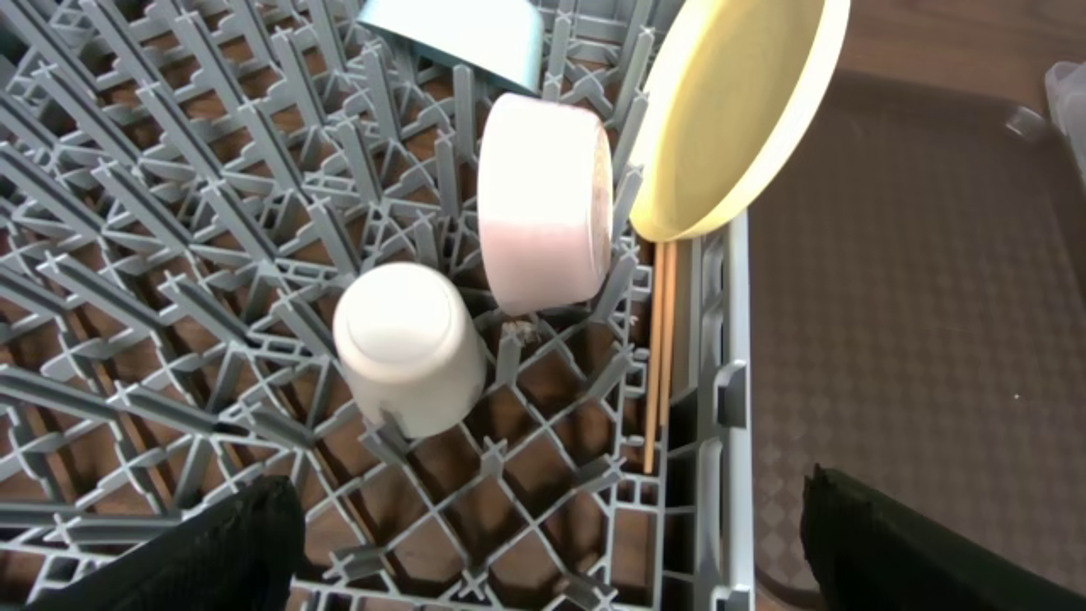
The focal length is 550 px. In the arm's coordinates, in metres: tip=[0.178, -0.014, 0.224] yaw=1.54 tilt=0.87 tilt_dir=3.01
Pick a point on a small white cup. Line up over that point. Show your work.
Small white cup: pixel (409, 345)
Going straight down, the gripper lands at: (496, 532)
Error right in the picture ≈ -0.043 m
Error up in the picture ≈ 0.070 m
Picture right, in the arm's axes = (cos(yaw), sin(yaw)) = (cos(1.54), sin(1.54)) = (0.031, 1.000)
Picture up, in the arm's axes = (-sin(yaw), cos(yaw)) = (-1.000, 0.031)
Move = error right × picture right + error up × picture up = -0.043 × (0.031, 1.000) + 0.070 × (-1.000, 0.031) = (-0.071, -0.041) m
Target = tip + move = (0.178, -0.014) + (-0.071, -0.041) = (0.107, -0.055) m
Distance to move = √((-0.071)² + (-0.041)²) = 0.082 m
Already lined up (within 0.02 m)? 0.082 ≥ 0.02, so no
